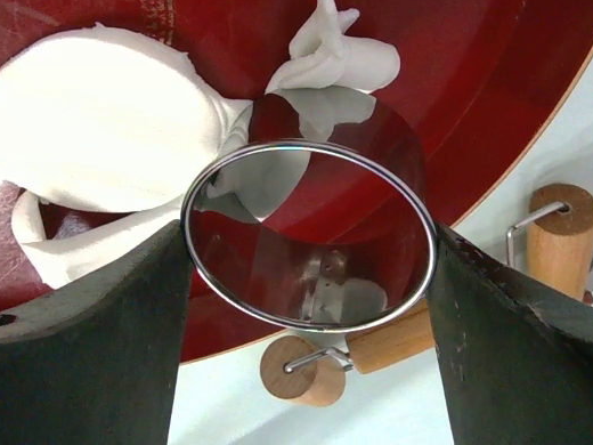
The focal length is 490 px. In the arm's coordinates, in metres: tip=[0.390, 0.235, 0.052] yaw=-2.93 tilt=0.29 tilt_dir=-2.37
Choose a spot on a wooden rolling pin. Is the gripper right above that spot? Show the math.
Wooden rolling pin: pixel (561, 234)
Going straight down, the gripper lands at: (286, 156)
Gap right in the picture: about 0.117 m
Gap up in the picture: about -0.051 m
Picture right, in the arm's axes = (cos(yaw), sin(yaw)) = (cos(-2.93), sin(-2.93)) = (-0.978, -0.210)
Picture up, in the arm's axes = (-sin(yaw), cos(yaw)) = (0.210, -0.978)
Move = gap right * picture right + gap up * picture up = 0.117 * (-0.978, -0.210) + (-0.051) * (0.210, -0.978) = (-0.125, 0.025) m
New position = tip + move = (0.390, 0.235) + (-0.125, 0.025) = (0.265, 0.260) m
Length of the move = sqrt((-0.125)^2 + 0.025^2) = 0.127 m
Lined up (within 0.02 m)? 0.127 >= 0.02, so no
